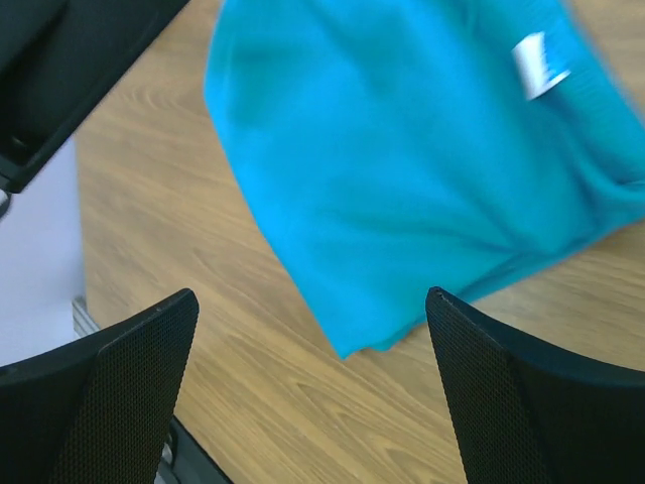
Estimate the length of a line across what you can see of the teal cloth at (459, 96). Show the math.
Actual span ≈ 20.6 cm
Edges: (248, 204), (582, 34)
Span in the image = √((582 - 248)² + (204 - 34)²) = 375 px
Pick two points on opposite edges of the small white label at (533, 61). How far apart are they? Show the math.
Actual span ≈ 2.4 cm
Edges: (521, 43), (551, 88)
Span in the image = √((551 - 521)² + (88 - 43)²) = 54 px
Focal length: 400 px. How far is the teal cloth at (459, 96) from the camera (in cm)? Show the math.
Depth = focal length × actual span / span in the image = 400 × 20.6 / 375 = 22.0 cm
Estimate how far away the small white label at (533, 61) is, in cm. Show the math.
Depth = focal length × actual span / span in the image = 400 × 2.4 / 54 = 17.8 cm
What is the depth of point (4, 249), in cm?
63.7
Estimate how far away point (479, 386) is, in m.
0.10
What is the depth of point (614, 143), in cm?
16.0
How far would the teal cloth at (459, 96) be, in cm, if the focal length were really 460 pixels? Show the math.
Depth = focal length × actual span / span in the image = 460 × 20.6 / 375 = 25.3 cm
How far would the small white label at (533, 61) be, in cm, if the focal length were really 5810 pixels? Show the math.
Depth = focal length × actual span / span in the image = 5810 × 2.4 / 54 = 258.2 cm
